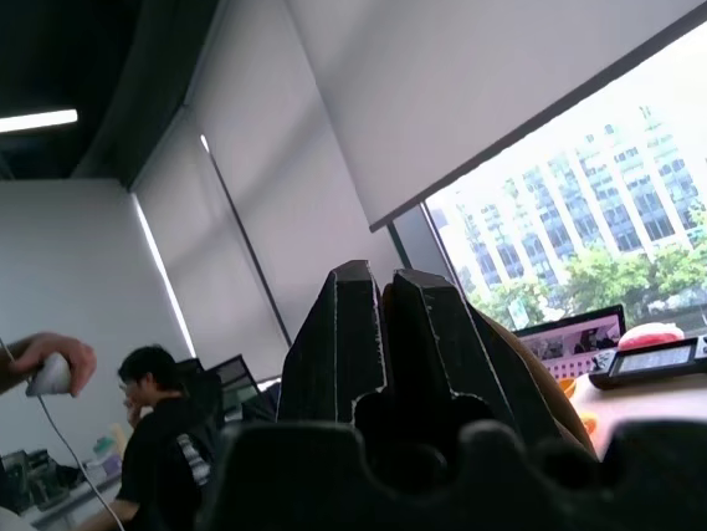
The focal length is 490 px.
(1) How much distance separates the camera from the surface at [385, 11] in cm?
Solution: 134.9
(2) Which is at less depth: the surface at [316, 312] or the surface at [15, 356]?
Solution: surface at [316, 312]
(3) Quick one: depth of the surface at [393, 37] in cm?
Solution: 135.6
